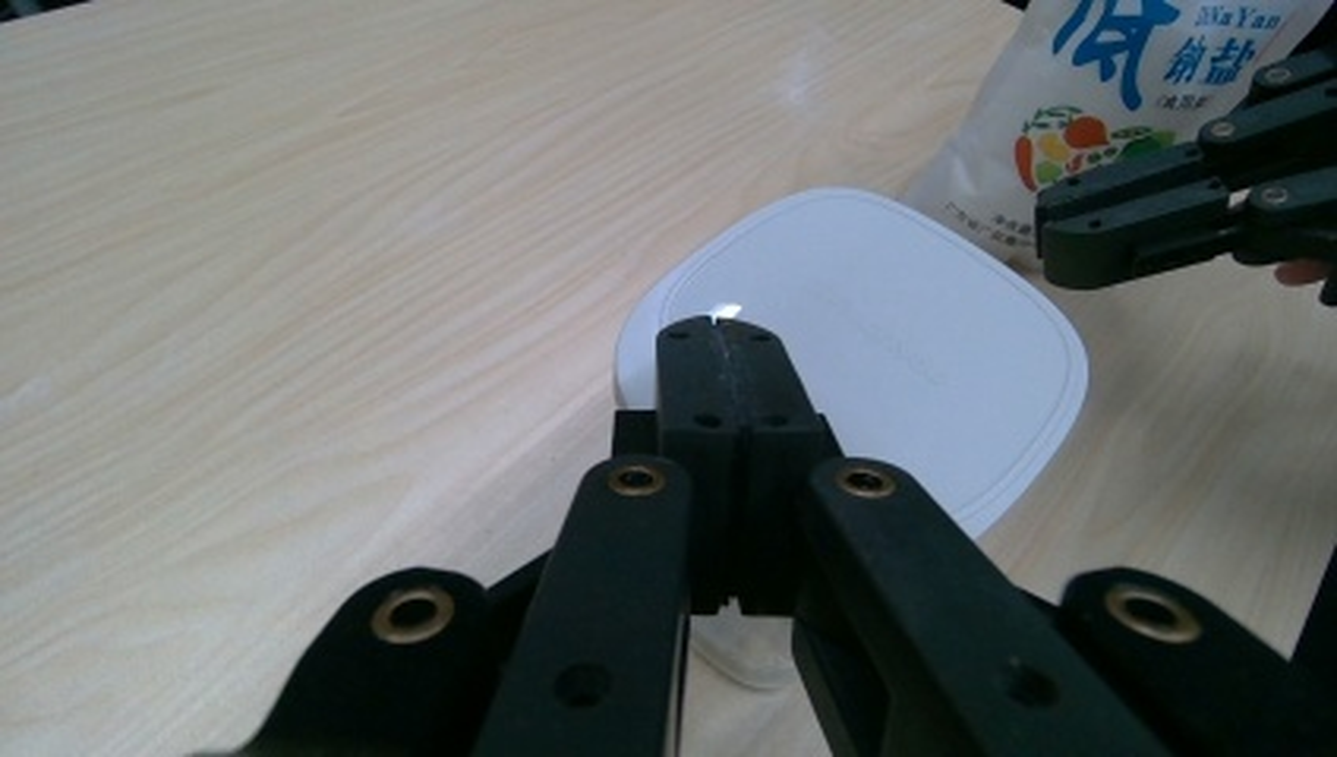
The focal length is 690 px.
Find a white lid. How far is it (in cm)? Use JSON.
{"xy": [881, 345], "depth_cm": 11.8}
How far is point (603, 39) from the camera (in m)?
0.397
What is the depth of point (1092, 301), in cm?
30.9
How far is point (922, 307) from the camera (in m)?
0.124
